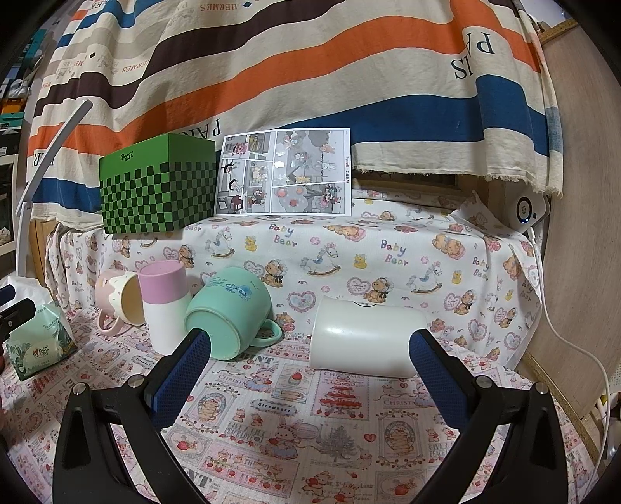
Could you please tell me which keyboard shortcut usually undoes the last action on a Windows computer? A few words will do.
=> Ctrl + Z
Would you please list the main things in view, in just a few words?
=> Mugs, cups, a green box, a comic-style picture, a packet, patterned cloths, gripper fingers
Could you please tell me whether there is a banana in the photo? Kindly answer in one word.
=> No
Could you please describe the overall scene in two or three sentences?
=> Several mugs and cups sit on a pink and white patterned cloth, with a white cylindrical one lying on its side. Behind them, a green checkered box and a comic-style picture stand on a raised ledge, below a hanging striped cloth. The dark fingers of a gripper reach in from the bottom of the view.
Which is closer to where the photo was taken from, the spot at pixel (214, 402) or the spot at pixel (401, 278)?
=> the spot at pixel (214, 402)
